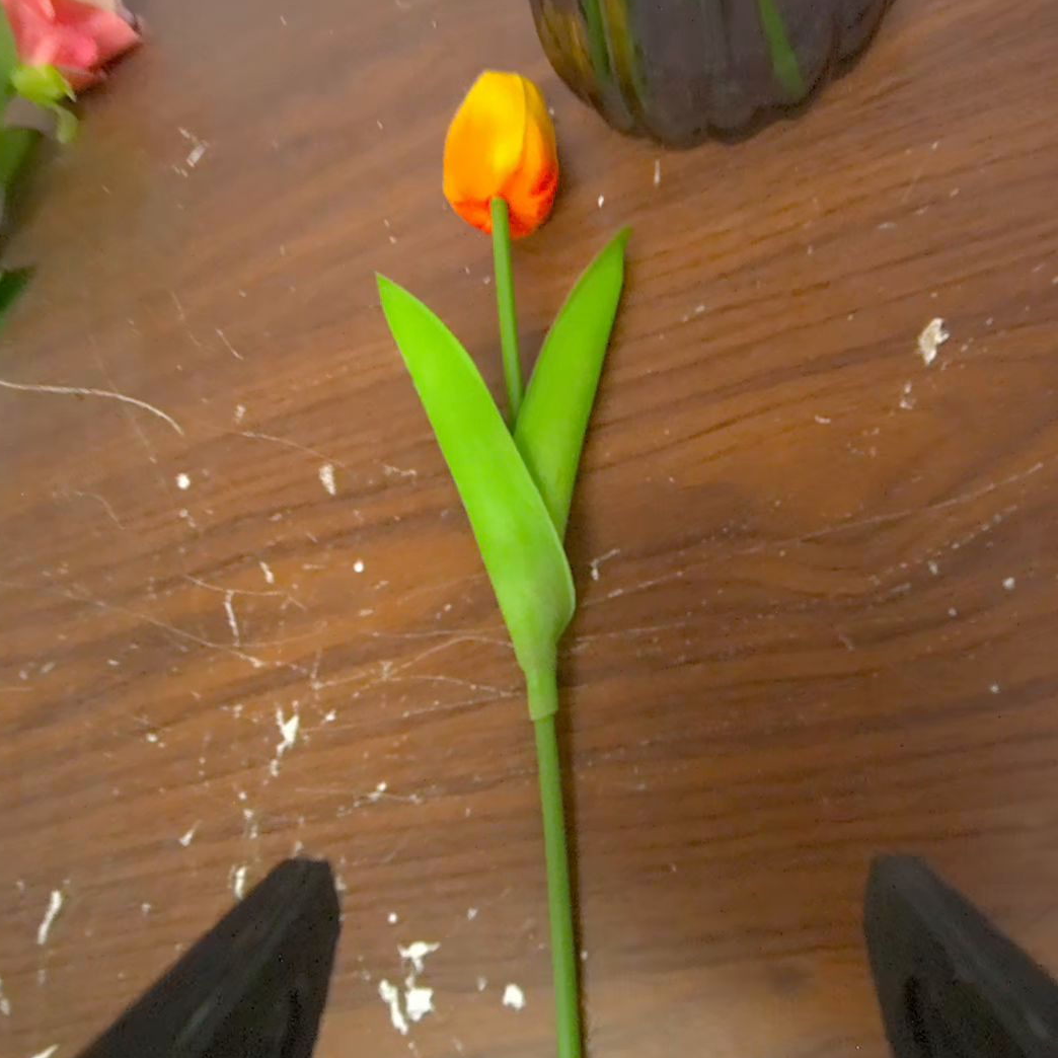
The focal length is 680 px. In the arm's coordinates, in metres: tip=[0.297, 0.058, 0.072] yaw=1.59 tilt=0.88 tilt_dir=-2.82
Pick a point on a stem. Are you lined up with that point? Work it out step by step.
Stem: pixel (502, 214)
Where the gripper would land if lowered straight down: (686, 865)
Gap right in the picture ≈ -0.041 m
Gap up in the picture ≈ 0.159 m
Picture right, in the arm's axes = (cos(yaw), sin(yaw)) = (cos(1.59), sin(1.59)) = (-0.019, 1.000)
Picture up, in the arm's axes = (-sin(yaw), cos(yaw)) = (-1.000, -0.019)
Move = gap right × picture right + gap up × picture up = -0.041 × (-0.019, 1.000) + 0.159 × (-1.000, -0.019) = (-0.158, -0.044) m
Goal = tip + move = (0.297, 0.058) + (-0.158, -0.044) = (0.139, 0.014) m
Length of the move = √((-0.158)² + (-0.044)²) = 0.164 m
Lined up (within 0.02 m)? 0.164 ≥ 0.02, so no
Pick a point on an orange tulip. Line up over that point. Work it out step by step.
Orange tulip: pixel (502, 150)
Where the gripper would land if lowered straight down: (686, 865)
Gap right in the picture ≈ -0.039 m
Gap up in the picture ≈ 0.174 m
Picture right, in the arm's axes = (cos(yaw), sin(yaw)) = (cos(1.59), sin(1.59)) = (-0.019, 1.000)
Picture up, in the arm's axes = (-sin(yaw), cos(yaw)) = (-1.000, -0.019)
Move = gap right × picture right + gap up × picture up = -0.039 × (-0.019, 1.000) + 0.174 × (-1.000, -0.019) = (-0.173, -0.042) m
Goal = tip + move = (0.297, 0.058) + (-0.173, -0.042) = (0.124, 0.016) m
Length of the move = √((-0.173)² + (-0.042)²) = 0.178 m
Lined up already (within 0.02 m)? 0.178 ≥ 0.02, so no
